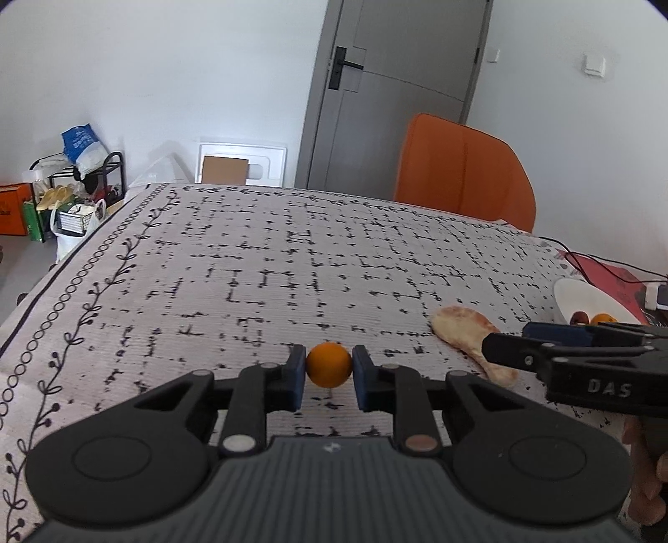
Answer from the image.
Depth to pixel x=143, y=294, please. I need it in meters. It's about 0.206 meters away.
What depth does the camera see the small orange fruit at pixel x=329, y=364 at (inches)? The small orange fruit at pixel x=329, y=364 sits about 5.1 inches away.
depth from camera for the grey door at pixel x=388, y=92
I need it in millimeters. Roughly 1392 millimeters.
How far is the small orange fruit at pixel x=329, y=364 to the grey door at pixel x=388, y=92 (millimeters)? Roughly 1643 millimeters in a straight line.
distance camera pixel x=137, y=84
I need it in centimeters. The depth is 116.1 centimeters.
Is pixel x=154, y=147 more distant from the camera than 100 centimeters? Yes.
